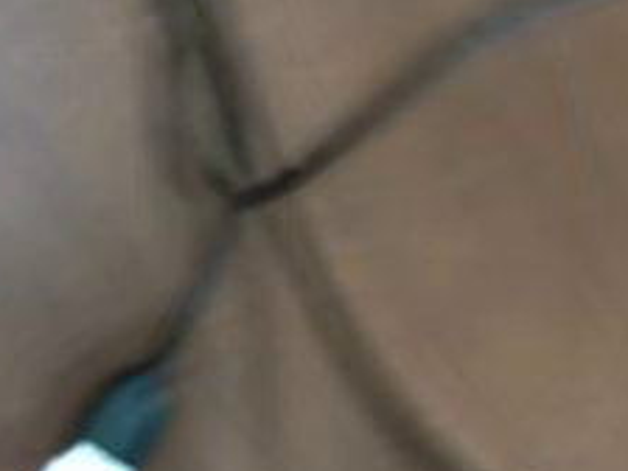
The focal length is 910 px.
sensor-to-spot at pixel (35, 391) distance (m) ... 0.18
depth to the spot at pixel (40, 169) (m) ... 0.19
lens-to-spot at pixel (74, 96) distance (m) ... 0.19
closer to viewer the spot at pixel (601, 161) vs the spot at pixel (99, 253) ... spot at pixel (99, 253)
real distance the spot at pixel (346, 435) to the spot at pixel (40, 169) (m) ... 0.09
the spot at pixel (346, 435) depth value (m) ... 0.22
